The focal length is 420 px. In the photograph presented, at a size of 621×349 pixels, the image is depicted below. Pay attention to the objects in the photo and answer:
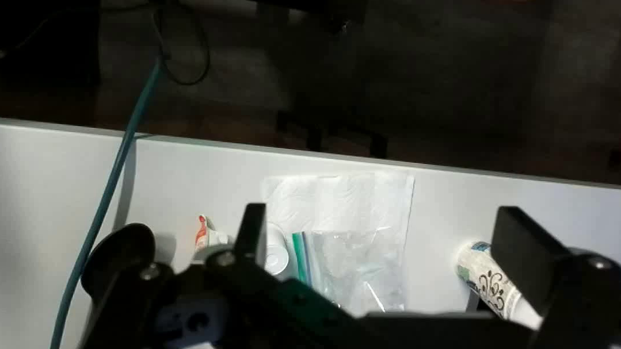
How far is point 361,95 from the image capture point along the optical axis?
1.334 meters

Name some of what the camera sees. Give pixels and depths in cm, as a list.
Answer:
- paper cup [487, 277]: 52.9 cm
- plastic bag [359, 266]: 53.1 cm
- black spoon [120, 253]: 41.6 cm
- white counter [441, 215]: 55.6 cm

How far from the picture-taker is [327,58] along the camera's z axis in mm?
1275

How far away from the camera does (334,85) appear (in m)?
1.300

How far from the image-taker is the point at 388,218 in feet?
1.747

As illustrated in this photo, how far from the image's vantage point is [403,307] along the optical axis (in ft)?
1.868

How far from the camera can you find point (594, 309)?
0.092 meters

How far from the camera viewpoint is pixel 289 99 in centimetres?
126.9

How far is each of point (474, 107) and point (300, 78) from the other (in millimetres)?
630

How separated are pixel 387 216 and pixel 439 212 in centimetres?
7.5

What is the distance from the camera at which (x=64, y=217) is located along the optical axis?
417 mm

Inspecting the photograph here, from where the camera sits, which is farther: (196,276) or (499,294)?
(499,294)

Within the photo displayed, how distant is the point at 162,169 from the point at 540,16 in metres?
1.487

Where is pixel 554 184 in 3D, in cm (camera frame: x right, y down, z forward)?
(34.0, 1.4, 60.0)

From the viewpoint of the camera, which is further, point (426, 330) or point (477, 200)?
point (477, 200)

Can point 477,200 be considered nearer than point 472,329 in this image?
No

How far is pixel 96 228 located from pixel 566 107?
1.667 meters

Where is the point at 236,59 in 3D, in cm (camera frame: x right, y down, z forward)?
(-21.2, -32.8, 119.7)
